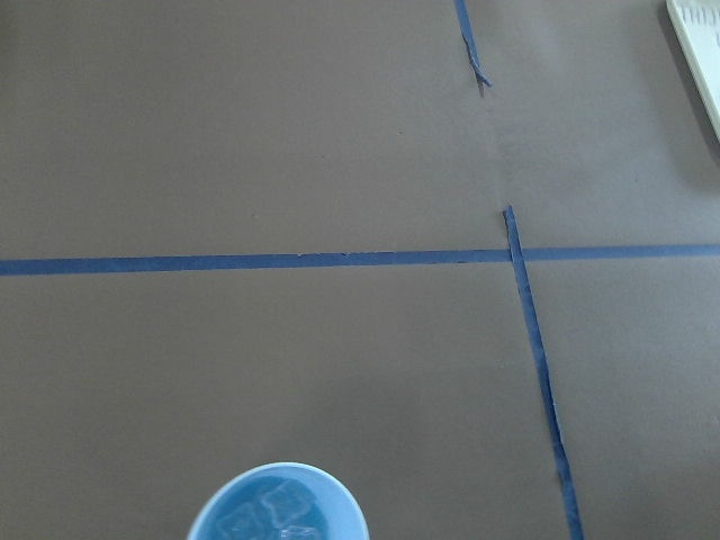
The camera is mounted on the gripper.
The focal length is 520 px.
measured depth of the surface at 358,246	367 millimeters
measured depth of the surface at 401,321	356 millimeters
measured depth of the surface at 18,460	276 millimeters
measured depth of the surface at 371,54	426 millimeters
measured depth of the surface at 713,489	372 millimeters
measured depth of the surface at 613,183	445 millimeters
